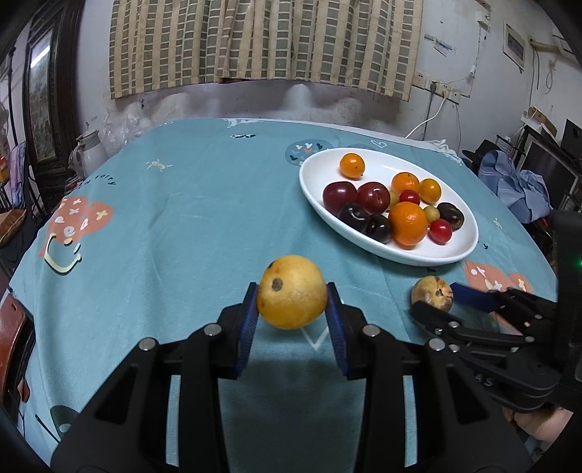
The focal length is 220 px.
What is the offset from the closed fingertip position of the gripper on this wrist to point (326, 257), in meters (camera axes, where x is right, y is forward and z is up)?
(0.034, 0.081, 0.010)

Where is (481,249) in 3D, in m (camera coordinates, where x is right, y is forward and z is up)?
(0.274, 0.234, -0.027)

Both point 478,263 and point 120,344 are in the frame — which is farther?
point 478,263

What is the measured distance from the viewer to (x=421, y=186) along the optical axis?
0.977 feet

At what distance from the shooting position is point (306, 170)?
0.918 feet

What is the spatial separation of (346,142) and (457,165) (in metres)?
0.303

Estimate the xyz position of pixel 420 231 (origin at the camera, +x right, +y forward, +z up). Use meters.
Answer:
(0.131, 0.200, -0.001)

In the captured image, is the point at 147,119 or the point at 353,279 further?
the point at 147,119

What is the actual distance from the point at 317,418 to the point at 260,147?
0.396 m

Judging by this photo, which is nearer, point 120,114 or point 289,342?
point 289,342

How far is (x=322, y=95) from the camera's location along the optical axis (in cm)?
89.1

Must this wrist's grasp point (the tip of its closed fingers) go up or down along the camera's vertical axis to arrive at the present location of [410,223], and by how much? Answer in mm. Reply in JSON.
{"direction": "up", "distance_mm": 42}

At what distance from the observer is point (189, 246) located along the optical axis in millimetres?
202

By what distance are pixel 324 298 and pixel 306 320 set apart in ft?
0.049

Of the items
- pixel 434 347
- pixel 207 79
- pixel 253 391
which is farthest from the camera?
pixel 207 79

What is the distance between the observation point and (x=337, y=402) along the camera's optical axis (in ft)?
0.372

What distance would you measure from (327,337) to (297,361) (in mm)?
30

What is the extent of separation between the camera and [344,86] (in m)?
0.859

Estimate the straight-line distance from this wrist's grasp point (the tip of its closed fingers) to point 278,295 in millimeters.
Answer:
25

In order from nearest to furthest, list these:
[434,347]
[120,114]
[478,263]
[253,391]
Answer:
[434,347] → [253,391] → [478,263] → [120,114]

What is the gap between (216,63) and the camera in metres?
0.640

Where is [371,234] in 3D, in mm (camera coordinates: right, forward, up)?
(80, 210, -3)

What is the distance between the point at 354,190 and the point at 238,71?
78.8 cm

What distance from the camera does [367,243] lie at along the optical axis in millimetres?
186

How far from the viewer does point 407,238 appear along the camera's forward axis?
0.205m

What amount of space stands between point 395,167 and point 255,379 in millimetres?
371

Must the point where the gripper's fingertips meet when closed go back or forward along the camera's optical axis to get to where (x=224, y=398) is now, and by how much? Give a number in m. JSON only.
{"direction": "back", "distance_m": 0.020}
